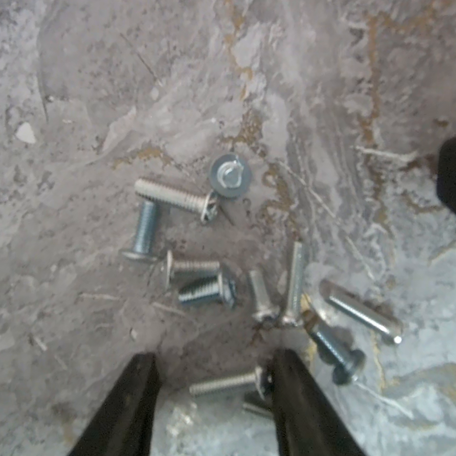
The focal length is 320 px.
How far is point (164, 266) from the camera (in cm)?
9.1
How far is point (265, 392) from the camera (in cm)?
9.4
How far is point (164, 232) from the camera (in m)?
0.091
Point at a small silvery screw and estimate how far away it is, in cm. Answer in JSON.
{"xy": [290, 318], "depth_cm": 9.1}
